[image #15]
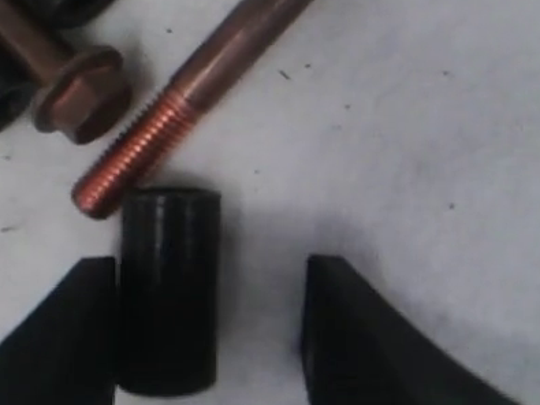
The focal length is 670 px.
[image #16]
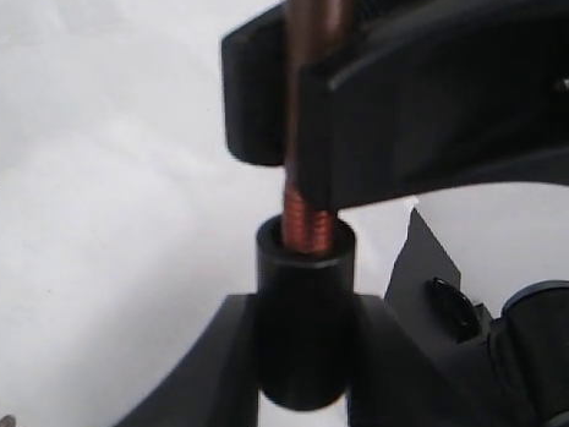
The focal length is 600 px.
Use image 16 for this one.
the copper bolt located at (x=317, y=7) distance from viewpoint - 7.7 cm
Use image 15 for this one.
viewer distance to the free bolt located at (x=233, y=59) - 11.8 cm
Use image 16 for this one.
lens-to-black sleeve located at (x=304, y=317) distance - 10.1 cm
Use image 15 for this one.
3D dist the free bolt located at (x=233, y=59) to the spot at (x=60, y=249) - 5.2 cm
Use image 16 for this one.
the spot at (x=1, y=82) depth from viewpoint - 29.0 cm
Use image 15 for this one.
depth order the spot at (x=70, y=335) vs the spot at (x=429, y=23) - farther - The spot at (x=429, y=23)
